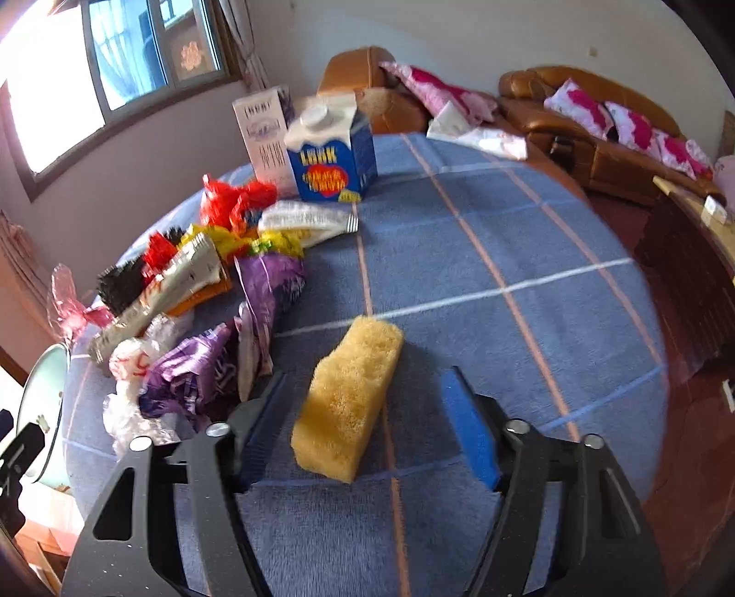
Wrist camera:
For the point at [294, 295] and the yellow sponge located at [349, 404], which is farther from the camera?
the point at [294, 295]

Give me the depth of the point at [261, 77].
1.684 meters

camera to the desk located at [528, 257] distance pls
0.186 meters

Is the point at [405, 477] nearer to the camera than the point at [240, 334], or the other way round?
the point at [405, 477]

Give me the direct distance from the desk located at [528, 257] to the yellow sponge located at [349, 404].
0.167 meters

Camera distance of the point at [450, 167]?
0.298 meters

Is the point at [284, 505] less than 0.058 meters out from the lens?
no

